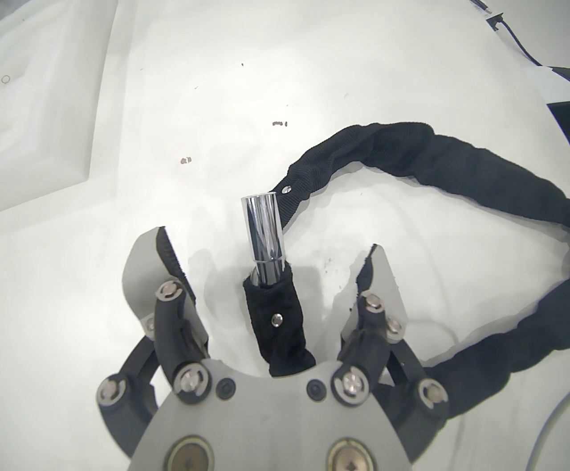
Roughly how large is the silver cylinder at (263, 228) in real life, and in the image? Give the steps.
True size ≈ 4.6 cm
Edge pixels: (259, 194), (270, 285)
Size in pixels = √((270 − 259)² + (285 − 194)²) = 92 px
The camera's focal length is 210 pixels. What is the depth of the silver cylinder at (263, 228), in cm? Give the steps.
Depth = focal length × true size ÷ size in pixels = 210 × 4.6 ÷ 92 = 10.5 cm
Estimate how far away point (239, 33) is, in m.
0.198
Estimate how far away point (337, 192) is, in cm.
14.5
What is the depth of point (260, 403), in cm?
5.6
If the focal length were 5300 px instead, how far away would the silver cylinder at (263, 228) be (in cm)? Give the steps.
Depth = focal length × true size ÷ size in pixels = 5300 × 4.6 ÷ 92 = 265.0 cm
